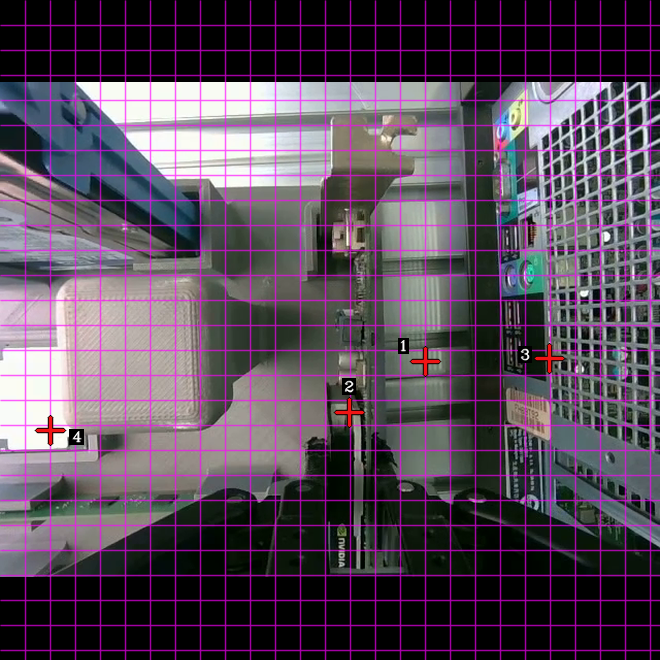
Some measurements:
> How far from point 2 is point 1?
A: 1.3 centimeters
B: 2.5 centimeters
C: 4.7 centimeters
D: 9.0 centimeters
D
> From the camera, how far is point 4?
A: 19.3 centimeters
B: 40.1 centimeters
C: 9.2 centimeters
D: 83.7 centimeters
A
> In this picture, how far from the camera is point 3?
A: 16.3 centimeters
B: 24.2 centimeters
A
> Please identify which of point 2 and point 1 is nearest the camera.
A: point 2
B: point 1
A
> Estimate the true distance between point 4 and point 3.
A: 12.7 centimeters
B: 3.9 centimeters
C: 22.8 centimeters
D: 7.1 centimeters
C
